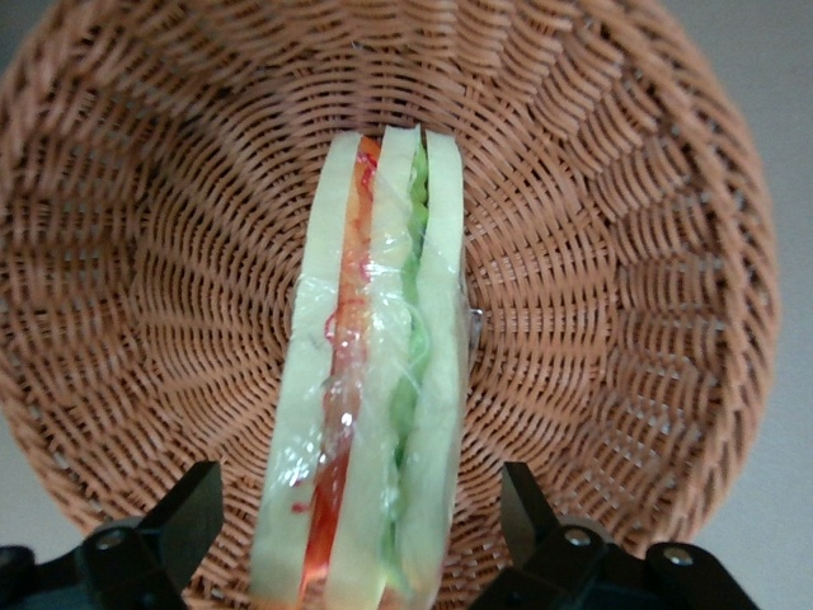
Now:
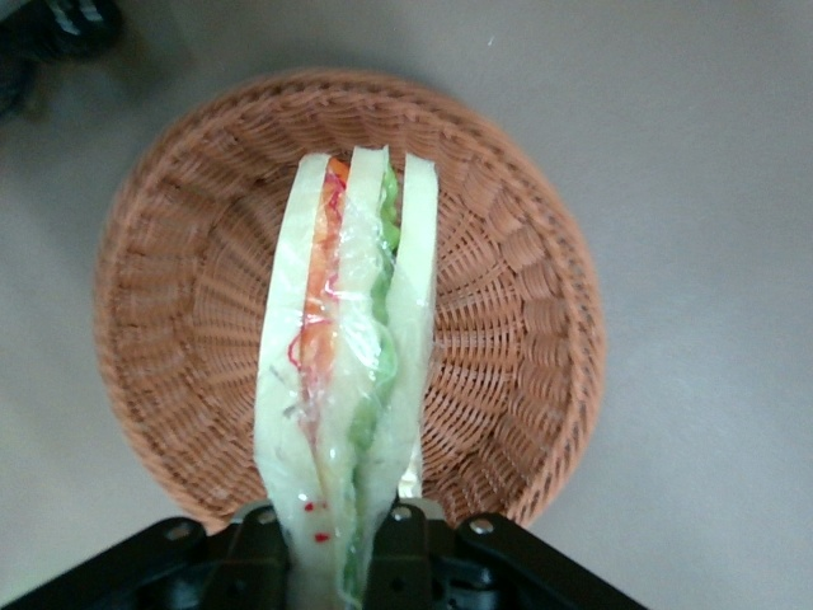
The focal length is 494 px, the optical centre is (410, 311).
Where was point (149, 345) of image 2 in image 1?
[69, 340]
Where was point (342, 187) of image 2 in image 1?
moved
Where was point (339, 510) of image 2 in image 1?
moved
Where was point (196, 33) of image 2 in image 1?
out of view
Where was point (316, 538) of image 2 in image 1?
moved
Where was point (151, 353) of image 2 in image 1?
[74, 353]
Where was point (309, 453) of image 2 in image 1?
moved
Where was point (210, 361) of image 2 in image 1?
[164, 361]
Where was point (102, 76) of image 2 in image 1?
out of view
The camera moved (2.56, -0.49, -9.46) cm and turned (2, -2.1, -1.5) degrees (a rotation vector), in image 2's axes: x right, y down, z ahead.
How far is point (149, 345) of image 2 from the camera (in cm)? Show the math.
In image 1: (69, 340)
Lens distortion: small
With the camera's turn undone = (69, 340) rotated by (-2, 2.1, 1.5) degrees = (93, 348)
Disparity in x = 93 - 149 = -56 px
Pixels from centre = 93 - 410 = -317 px
Depth = (focal length × move right - pixels from centre × move ahead) / disparity = (494 × 2.56 - (-317) × (-9.46)) / (-56) = (1264.64 - 2998.82) / (-56) = -1734.18 / (-56) = 31.0 cm
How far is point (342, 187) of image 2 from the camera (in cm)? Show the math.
In image 1: it moved, so can't triangulate
Estimated depth ≈ 14.2 cm
